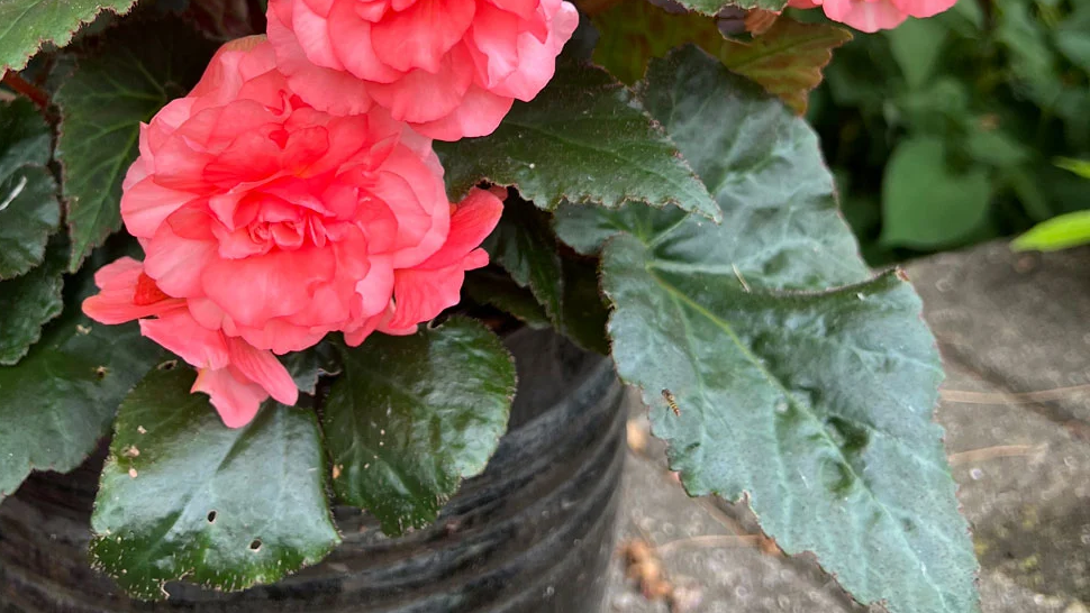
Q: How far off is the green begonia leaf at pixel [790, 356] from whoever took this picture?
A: About 54.2 cm.
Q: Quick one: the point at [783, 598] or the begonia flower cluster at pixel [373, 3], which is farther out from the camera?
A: The point at [783, 598].
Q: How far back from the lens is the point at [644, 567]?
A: About 89.6 cm.
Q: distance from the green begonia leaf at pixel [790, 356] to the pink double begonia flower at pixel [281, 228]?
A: About 17.2 cm.
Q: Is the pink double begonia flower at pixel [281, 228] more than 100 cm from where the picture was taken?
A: No.
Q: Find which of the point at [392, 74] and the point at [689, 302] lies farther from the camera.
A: The point at [689, 302].
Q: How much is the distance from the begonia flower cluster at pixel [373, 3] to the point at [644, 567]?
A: About 54.7 cm.
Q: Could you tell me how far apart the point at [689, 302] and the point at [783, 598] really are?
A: About 37.6 cm.
